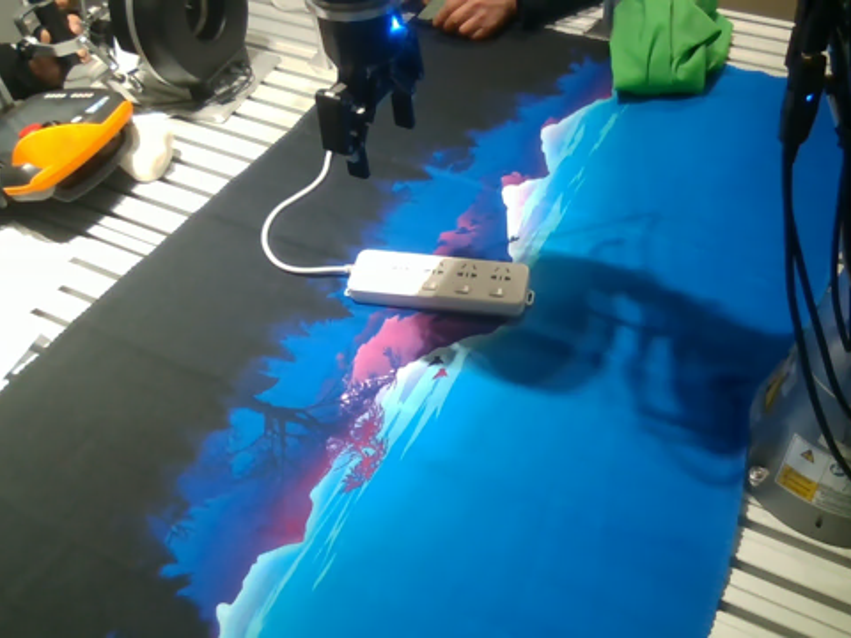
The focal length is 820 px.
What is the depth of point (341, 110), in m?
0.725
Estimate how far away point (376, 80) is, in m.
0.750
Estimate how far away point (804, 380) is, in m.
0.702
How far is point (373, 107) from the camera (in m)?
0.761
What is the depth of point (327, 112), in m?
0.732
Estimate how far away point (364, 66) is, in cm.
72.4
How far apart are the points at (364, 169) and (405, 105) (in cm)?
9.2
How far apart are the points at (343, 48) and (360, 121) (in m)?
0.071
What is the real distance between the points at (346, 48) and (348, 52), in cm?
0.3
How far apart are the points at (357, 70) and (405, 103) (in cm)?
11.0
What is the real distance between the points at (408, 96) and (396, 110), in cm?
2.5
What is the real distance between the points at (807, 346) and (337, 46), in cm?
48.4
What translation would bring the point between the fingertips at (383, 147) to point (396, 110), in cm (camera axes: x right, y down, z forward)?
1.1, -4.2, 1.5
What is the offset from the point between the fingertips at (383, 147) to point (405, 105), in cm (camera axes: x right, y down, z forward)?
2.1, -4.5, 0.4
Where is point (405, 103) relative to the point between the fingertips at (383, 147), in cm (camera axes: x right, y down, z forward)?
2.2, -4.6, 0.2
